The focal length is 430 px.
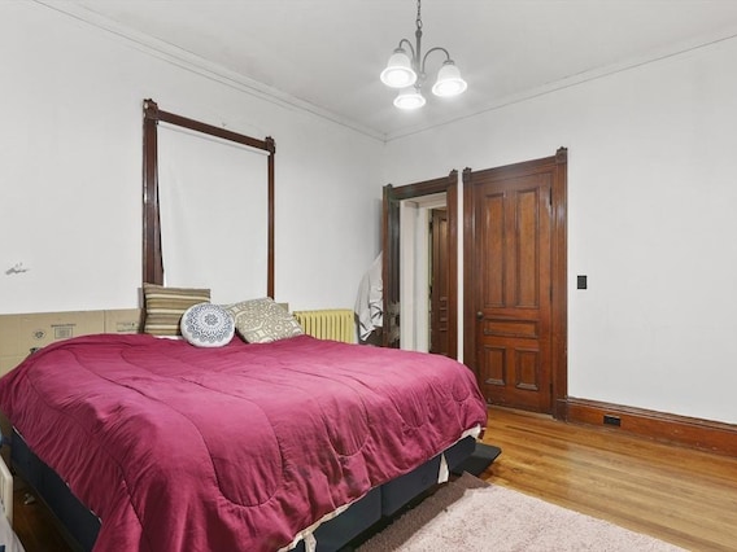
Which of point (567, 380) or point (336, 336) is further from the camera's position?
point (336, 336)

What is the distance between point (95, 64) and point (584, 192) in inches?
141

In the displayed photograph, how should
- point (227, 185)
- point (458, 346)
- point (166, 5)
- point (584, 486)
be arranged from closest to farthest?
1. point (584, 486)
2. point (166, 5)
3. point (227, 185)
4. point (458, 346)

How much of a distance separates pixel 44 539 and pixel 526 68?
4043 mm

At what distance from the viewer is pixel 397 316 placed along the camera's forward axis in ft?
15.7

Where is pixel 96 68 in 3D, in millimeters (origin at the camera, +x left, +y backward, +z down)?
(1730, -2820, -1328)

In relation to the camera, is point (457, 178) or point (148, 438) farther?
point (457, 178)

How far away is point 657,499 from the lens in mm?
2131

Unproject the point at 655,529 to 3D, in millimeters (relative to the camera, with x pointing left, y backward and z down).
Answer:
(-1252, -1858, 1104)

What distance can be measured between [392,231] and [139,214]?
8.37 feet

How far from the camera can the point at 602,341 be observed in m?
3.33

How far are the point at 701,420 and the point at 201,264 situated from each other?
12.0 ft

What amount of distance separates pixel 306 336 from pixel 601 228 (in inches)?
95.1

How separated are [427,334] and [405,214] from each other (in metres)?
1.45

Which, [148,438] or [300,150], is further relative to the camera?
[300,150]

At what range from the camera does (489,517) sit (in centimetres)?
196

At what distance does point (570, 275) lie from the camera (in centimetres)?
350

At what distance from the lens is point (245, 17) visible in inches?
110

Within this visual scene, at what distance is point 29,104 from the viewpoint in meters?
2.56

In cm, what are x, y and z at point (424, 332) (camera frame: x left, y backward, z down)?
(-67, -512, 67)

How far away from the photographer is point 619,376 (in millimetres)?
3238

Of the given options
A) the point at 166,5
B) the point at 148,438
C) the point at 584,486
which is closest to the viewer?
the point at 148,438

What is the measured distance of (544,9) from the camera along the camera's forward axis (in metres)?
2.64
